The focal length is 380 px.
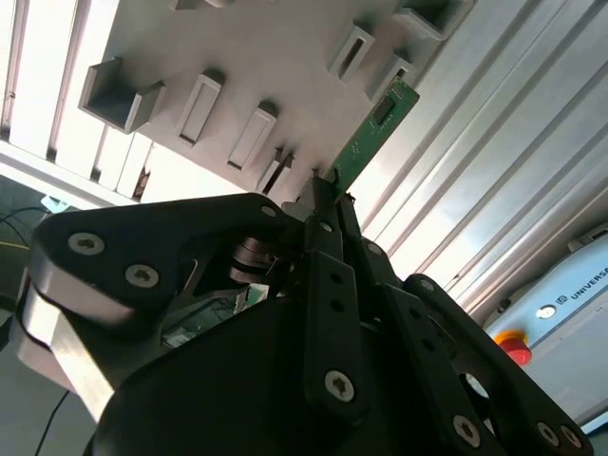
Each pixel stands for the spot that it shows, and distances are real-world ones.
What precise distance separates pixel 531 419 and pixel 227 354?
0.231 feet

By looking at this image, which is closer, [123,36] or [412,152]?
[123,36]

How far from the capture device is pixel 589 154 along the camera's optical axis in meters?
0.31

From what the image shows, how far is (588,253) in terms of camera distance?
0.32m

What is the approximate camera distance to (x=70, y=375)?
0.07 metres

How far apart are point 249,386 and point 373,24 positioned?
269mm

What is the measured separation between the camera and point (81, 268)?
0.07m

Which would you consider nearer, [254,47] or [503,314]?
[254,47]

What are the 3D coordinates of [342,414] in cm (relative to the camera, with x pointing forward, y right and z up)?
(6.1, 0.6, -3.1)

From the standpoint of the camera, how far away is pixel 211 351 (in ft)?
0.23

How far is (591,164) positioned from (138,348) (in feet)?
1.24

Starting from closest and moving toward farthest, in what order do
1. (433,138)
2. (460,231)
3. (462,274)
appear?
(433,138), (460,231), (462,274)

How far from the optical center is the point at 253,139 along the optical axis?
0.30 m

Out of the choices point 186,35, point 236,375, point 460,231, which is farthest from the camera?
point 460,231

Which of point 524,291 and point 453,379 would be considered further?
point 524,291

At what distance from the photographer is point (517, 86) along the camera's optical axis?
0.29 meters

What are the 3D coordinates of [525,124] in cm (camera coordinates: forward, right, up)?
(30.2, 18.1, 8.1)

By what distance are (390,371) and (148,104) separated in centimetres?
26.5

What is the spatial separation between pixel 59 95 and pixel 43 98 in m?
0.01

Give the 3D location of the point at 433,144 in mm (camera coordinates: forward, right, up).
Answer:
(314, 110, 67)

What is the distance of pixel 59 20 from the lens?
0.903 ft

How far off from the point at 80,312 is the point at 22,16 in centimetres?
31.3

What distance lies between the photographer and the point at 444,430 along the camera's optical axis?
0.212ft
